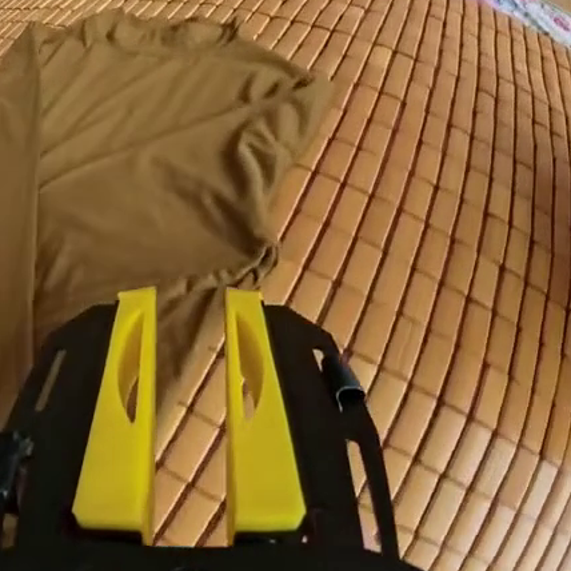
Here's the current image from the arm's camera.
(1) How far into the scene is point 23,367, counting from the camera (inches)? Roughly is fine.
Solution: 8 inches
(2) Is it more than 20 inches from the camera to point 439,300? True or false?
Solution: False
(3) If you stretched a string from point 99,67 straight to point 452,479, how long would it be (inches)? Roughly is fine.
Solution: 18 inches
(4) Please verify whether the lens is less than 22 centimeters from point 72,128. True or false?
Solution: False
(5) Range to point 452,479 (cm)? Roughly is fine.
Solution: 21 centimeters
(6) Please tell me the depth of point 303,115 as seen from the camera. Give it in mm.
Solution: 291 millimeters
